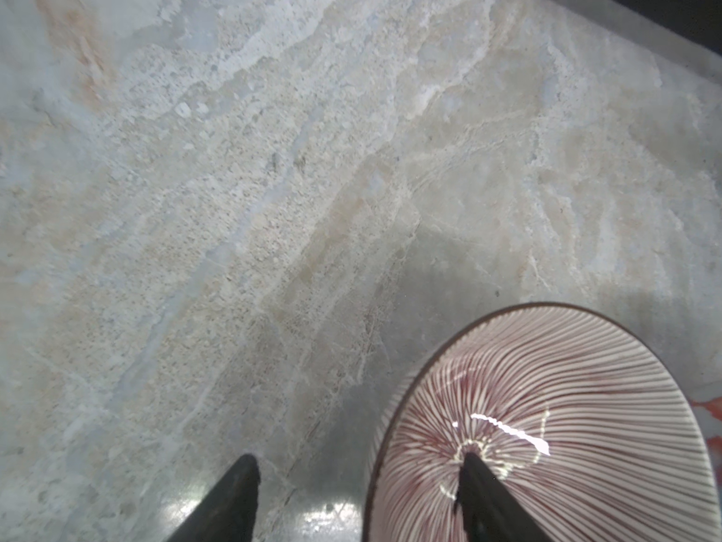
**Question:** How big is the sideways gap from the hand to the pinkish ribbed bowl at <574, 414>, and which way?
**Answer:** Probably 83 millimetres to the right.

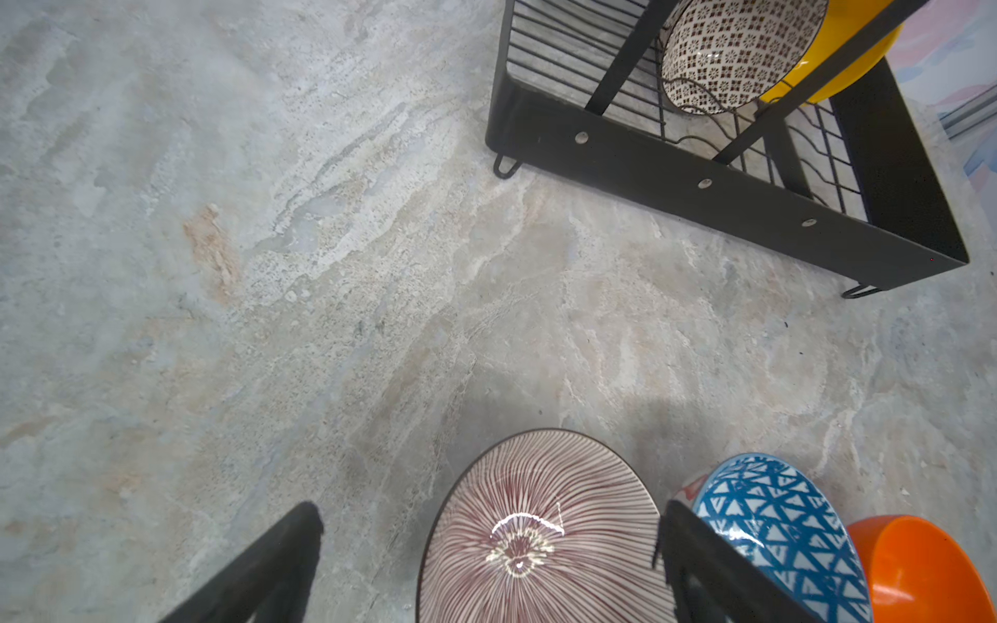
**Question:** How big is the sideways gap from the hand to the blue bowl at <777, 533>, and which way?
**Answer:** Probably 178 millimetres to the right.

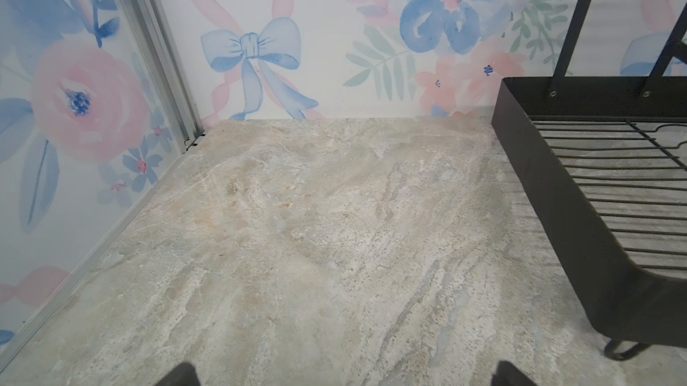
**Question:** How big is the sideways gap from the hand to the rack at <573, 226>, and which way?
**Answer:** Probably 152 millimetres to the right.

